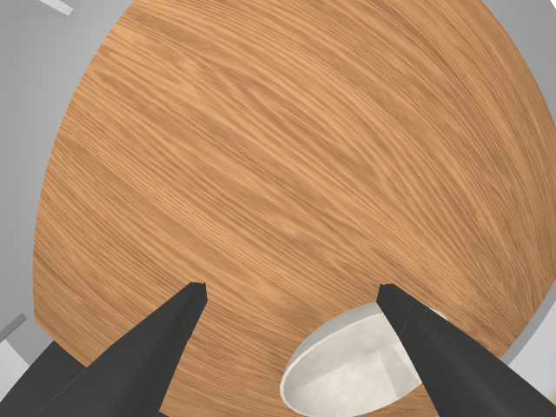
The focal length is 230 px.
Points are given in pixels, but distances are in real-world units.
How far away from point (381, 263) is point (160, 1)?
30.9 cm

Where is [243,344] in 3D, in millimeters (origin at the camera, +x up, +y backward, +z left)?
(-137, -207, 35)

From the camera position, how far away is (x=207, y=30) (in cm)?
14.0

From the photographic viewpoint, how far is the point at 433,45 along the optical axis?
0.473ft

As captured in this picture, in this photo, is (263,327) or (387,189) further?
(263,327)

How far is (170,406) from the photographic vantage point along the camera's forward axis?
9.55 inches

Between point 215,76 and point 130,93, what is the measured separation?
2.92 inches

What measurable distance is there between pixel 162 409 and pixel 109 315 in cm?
21.1

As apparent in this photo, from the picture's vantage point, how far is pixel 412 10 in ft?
0.45

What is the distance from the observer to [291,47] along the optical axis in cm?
14.7

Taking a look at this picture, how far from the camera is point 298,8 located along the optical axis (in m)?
0.14

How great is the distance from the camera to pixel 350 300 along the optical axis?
0.20 metres

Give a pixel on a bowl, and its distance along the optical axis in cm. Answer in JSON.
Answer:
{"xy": [349, 367], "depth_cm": 21.6}

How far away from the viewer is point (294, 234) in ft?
0.59

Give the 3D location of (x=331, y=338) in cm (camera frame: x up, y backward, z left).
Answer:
(-12.9, -20.3, -5.3)

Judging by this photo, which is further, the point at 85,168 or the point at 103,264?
the point at 103,264

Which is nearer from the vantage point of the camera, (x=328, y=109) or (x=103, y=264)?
(x=328, y=109)

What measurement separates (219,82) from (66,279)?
275 millimetres
